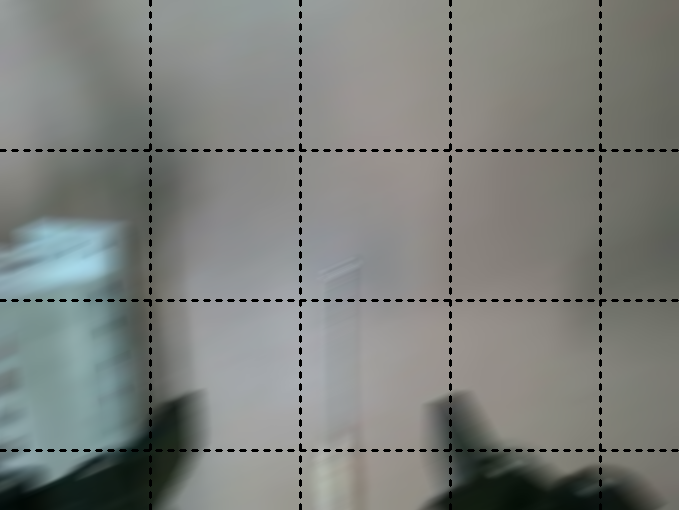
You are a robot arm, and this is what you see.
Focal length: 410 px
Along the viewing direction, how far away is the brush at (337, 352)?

~233 mm

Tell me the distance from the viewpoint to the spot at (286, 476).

~265 mm

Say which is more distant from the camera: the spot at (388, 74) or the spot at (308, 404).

the spot at (308, 404)

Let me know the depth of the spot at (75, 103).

~292 mm

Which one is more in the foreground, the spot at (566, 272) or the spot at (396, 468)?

the spot at (566, 272)

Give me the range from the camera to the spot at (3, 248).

~359 mm

